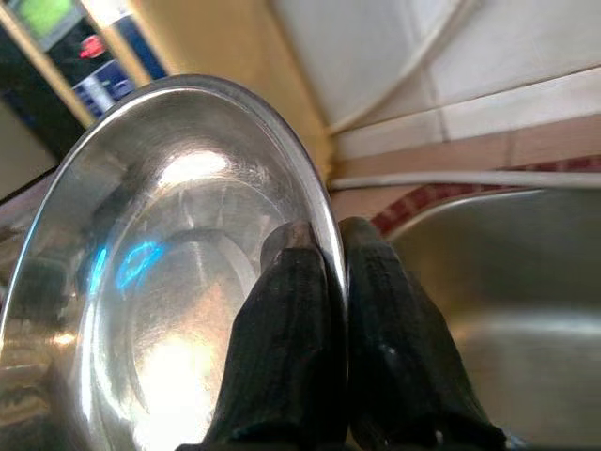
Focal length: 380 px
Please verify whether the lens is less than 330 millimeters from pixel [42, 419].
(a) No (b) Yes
b
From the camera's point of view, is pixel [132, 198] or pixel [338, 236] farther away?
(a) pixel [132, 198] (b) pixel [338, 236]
a
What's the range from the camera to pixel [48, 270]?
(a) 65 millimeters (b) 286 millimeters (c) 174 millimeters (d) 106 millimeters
c
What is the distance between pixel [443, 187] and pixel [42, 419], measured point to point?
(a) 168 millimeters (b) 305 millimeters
b
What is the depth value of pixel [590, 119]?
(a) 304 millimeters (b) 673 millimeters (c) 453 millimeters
a
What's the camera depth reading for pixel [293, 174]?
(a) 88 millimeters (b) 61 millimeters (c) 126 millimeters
a
